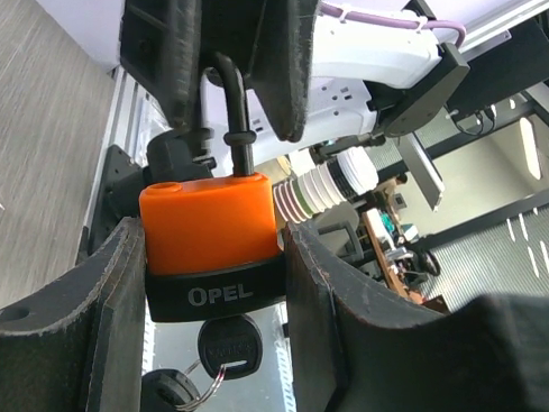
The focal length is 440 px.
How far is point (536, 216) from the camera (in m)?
3.483
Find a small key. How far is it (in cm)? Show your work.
Position in the image: (229, 340)
Edges: (198, 353), (260, 343)
Size in pixels = sqrt((260 - 198)**2 + (353 - 343)**2) = 63 px
Real size ~ 2.1 cm
Distance from the camera = focal length * real size / size in pixels = 440 * 2.1 / 63 = 14.7 cm
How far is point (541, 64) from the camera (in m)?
0.819
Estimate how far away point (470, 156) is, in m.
3.965
